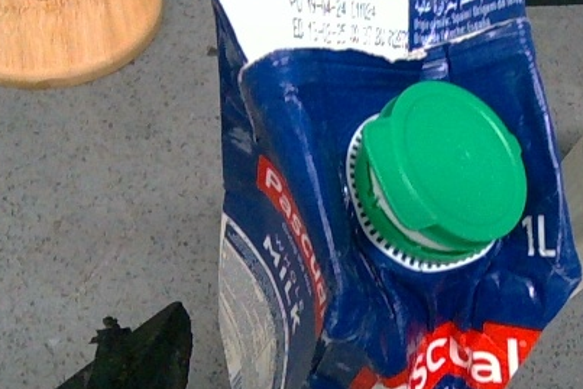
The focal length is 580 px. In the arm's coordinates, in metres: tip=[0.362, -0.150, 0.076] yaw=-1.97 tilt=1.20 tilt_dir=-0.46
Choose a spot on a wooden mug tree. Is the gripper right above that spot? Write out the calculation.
Wooden mug tree: at (35, 2)
Going straight down, the gripper lands at: (420, 347)
Gap right in the picture ≈ -0.189 m
Gap up in the picture ≈ 0.255 m
Picture right, in the arm's axes = (cos(yaw), sin(yaw)) = (cos(-1.97), sin(-1.97)) = (-0.389, -0.921)
Picture up, in the arm's axes = (-sin(yaw), cos(yaw)) = (0.921, -0.389)
Move = gap right × picture right + gap up × picture up = -0.189 × (-0.389, -0.921) + 0.255 × (0.921, -0.389) = (0.308, 0.075) m
Goal = tip + move = (0.362, -0.150) + (0.308, 0.075) = (0.670, -0.075) m
Length of the move = √(0.308² + 0.075²) = 0.317 m
Lined up (within 0.02 m)? 0.317 ≥ 0.02, so no
